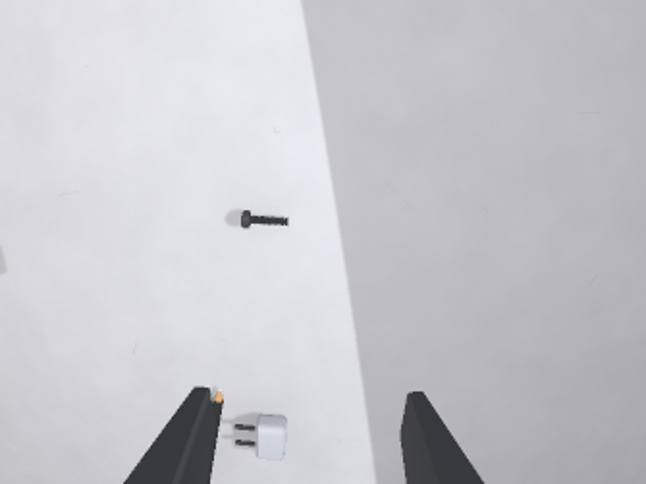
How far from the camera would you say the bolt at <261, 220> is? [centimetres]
29.6 cm
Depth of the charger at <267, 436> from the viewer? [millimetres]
349 mm
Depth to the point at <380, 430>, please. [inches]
14.8 in
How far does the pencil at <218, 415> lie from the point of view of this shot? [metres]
0.359 m
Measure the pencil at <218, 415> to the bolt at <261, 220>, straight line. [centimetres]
17.4 cm
